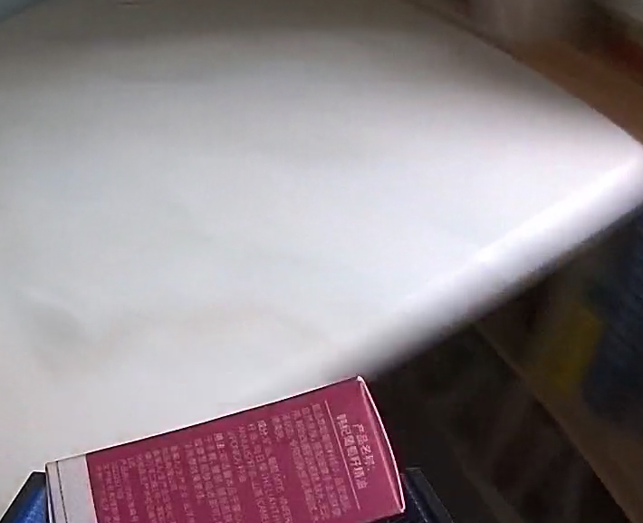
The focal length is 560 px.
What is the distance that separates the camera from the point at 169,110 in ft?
1.286

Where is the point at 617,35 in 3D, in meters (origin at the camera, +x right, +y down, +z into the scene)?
(0.260, -0.199, 0.405)

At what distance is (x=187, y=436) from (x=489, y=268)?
213 mm

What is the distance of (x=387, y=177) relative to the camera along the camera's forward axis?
324 mm

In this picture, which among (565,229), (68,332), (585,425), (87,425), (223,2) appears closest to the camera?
(87,425)

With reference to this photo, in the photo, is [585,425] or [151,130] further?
[585,425]

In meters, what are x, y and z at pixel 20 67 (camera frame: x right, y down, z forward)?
(-0.300, -0.213, 0.494)

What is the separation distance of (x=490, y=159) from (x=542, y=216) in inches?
2.08

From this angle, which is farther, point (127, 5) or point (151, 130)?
point (127, 5)

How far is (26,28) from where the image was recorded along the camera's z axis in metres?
0.572

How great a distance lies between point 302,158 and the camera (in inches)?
13.39

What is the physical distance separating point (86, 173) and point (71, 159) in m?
0.025

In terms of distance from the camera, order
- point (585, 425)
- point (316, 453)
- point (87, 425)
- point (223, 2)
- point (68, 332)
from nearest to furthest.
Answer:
point (316, 453), point (87, 425), point (68, 332), point (223, 2), point (585, 425)

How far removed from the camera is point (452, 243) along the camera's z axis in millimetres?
287

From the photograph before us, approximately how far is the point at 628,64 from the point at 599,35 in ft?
0.124

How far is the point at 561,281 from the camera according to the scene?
0.511m

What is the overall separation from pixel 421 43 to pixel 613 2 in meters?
0.178

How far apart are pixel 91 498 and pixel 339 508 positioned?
4.7 centimetres

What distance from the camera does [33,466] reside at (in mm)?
215

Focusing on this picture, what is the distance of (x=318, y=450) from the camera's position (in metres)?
0.097

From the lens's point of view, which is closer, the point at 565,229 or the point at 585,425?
the point at 565,229

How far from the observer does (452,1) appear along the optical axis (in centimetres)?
48.0

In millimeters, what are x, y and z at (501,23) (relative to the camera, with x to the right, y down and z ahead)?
(156, -201, 421)
